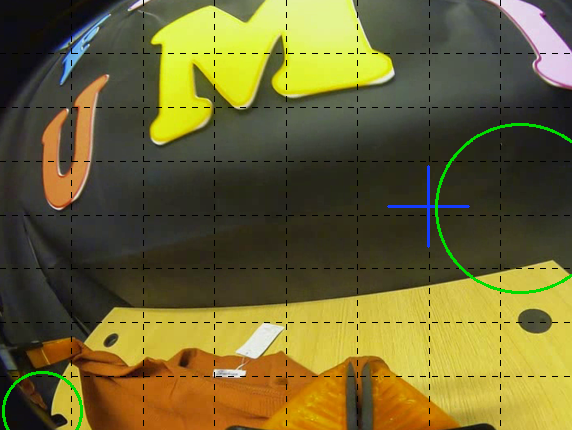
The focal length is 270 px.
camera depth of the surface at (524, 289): 25cm.
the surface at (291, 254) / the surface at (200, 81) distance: 33cm.
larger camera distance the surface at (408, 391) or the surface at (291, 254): The surface at (291, 254).
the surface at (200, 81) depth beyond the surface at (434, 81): 8cm.
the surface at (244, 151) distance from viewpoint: 34cm.
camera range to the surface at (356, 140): 30cm.
